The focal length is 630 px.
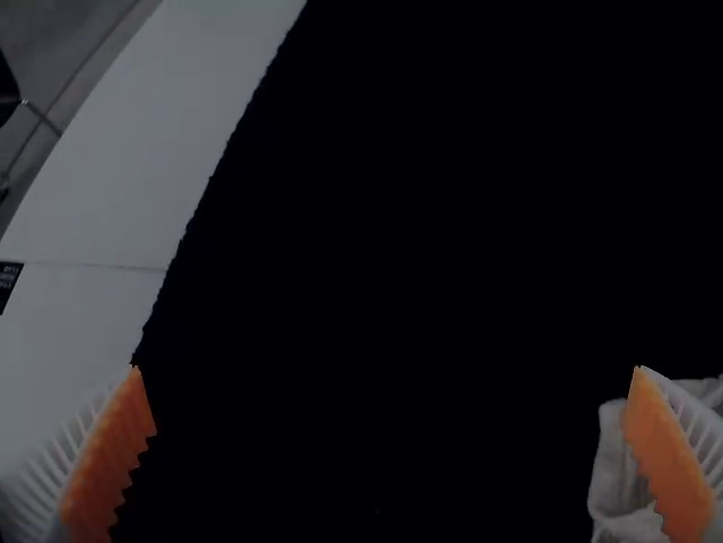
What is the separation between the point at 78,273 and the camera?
0.394m

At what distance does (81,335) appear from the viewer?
0.361 m

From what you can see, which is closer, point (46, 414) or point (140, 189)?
point (46, 414)

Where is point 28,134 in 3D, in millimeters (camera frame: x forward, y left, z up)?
(1812, 1322, 536)

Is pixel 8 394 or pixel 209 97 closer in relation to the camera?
pixel 8 394

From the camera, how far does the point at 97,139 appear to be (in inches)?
19.07

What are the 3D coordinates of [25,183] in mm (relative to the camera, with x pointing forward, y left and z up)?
(1643, 1189, 318)

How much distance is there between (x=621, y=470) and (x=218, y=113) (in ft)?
1.305

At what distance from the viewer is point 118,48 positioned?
6.584ft

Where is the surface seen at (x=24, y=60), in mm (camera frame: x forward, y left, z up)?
(2216, 1732, 1038)

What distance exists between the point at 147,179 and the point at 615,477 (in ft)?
1.257

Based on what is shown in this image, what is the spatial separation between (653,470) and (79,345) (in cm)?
35.7

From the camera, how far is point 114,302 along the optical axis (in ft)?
1.226

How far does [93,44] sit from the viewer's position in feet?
6.871

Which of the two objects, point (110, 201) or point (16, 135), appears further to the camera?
point (16, 135)

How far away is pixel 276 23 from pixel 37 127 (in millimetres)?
1763

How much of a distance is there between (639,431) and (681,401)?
13 mm

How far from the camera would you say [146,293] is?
1.229ft

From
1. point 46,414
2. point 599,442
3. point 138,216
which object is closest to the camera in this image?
point 599,442

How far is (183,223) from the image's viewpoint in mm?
404

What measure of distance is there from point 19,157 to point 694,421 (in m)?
2.172

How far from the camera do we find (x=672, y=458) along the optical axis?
0.100 metres

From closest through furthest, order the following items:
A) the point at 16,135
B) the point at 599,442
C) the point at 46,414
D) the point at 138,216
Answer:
the point at 599,442, the point at 46,414, the point at 138,216, the point at 16,135
